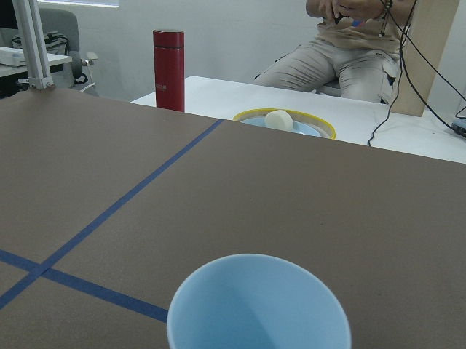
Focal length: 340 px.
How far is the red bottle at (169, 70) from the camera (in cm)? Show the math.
Actual size ≈ 6.2 cm
Endpoints: (154, 70), (183, 70)
Size in pixels = 183 − 154 = 29 px
Depth = focal length × actual size ÷ size in pixels = 340 × 6.2 ÷ 29 = 72.7 cm
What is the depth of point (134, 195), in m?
0.377
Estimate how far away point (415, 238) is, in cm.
33.5
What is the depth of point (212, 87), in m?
1.191
